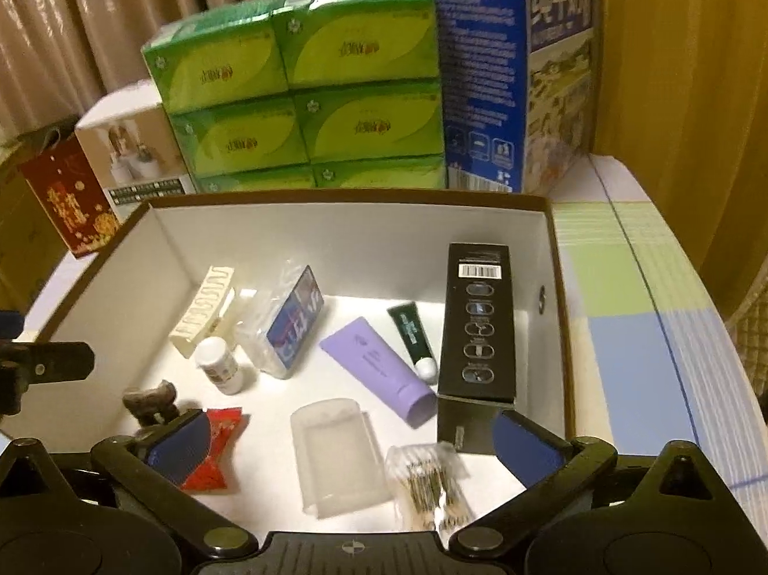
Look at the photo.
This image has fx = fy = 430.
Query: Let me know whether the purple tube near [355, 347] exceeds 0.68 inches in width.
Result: Yes
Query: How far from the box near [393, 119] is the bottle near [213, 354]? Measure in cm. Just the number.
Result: 25.8
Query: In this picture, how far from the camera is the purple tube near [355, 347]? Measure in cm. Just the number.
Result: 34.2
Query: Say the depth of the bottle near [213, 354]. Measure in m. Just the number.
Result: 0.314
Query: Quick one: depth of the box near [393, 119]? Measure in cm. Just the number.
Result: 36.9
